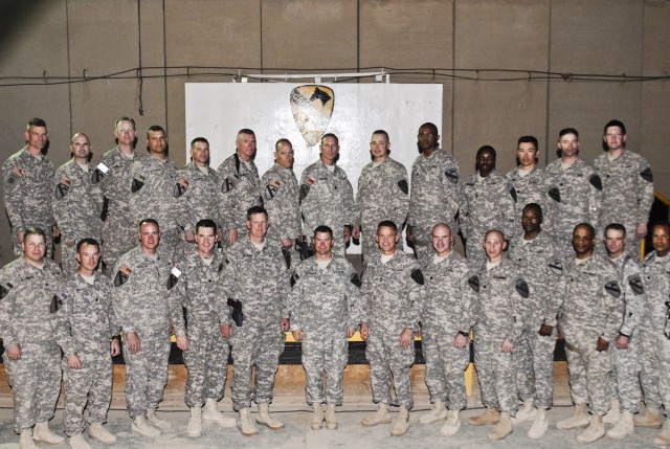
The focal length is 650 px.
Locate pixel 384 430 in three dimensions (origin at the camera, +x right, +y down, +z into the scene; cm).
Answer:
(41, 168, 532)

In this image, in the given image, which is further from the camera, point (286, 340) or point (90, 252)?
point (286, 340)

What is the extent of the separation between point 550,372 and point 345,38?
4819 mm

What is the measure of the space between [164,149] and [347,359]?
271cm

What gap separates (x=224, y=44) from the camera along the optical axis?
814 cm

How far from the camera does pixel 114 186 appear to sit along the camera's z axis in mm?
6344

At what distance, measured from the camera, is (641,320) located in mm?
5242

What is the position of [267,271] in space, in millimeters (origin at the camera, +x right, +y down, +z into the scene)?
(-545, 381, 5258)

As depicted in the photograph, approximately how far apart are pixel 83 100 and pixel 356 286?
4981mm

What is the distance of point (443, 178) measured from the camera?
6.49 meters

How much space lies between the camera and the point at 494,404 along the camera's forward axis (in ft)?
17.4

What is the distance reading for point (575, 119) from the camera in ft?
27.3

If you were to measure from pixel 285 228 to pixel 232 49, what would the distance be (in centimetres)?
293

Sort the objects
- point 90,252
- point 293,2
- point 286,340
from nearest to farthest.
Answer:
point 90,252, point 286,340, point 293,2

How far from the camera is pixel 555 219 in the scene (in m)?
6.17

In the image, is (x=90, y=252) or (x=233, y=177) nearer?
(x=90, y=252)

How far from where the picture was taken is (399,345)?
5.16 metres

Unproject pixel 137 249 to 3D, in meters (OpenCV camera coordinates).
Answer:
(-1.57, 0.20, 5.18)

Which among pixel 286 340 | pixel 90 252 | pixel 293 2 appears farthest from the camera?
pixel 293 2

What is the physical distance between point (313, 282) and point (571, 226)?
259 cm

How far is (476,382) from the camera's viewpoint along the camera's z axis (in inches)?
236

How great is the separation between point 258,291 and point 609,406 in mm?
2948
